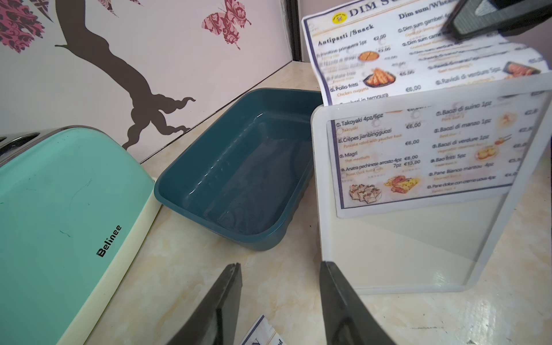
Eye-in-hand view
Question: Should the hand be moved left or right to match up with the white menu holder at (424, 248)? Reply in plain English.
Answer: For alignment with the white menu holder at (424, 248), the direction of travel is right.

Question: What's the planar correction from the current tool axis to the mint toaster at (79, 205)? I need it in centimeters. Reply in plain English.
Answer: The sideways and vertical offset from the gripper's axis to the mint toaster at (79, 205) is 26.1cm left and 7.0cm down.

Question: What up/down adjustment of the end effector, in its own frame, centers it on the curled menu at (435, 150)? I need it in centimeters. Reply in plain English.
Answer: The up/down offset of the curled menu at (435, 150) from the tool axis, in gripper coordinates, is 3.7cm up.

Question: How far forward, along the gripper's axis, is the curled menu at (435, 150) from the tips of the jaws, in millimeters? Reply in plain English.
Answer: Moving straight along its axis, the tool tip reaches the level of the curled menu at (435, 150) after 60mm.

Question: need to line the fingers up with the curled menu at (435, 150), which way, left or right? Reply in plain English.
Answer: The side of the gripper that the curled menu at (435, 150) is on is the right.

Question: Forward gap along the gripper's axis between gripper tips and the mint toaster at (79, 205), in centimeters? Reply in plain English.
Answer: In the pointing direction, the distance still to close between the jaws and the mint toaster at (79, 205) is 14.1cm.

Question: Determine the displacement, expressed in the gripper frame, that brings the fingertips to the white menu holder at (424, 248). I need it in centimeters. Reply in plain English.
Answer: In the tool frame, the offset from the fingertips to the white menu holder at (424, 248) is 14.1cm right, 6.3cm down and 6.9cm forward.

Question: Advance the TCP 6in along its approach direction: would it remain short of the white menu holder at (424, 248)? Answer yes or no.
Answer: No

